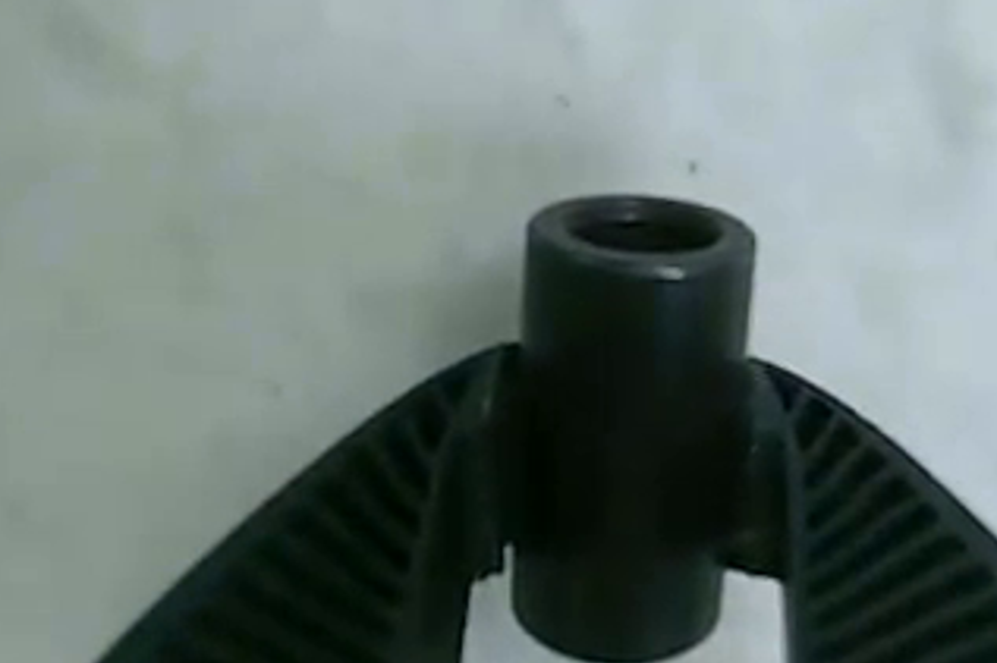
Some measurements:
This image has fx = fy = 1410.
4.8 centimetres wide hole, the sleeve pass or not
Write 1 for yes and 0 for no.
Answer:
1
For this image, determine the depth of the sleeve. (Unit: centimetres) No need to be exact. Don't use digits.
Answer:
Eleven centimetres
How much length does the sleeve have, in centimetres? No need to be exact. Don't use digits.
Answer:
Four centimetres
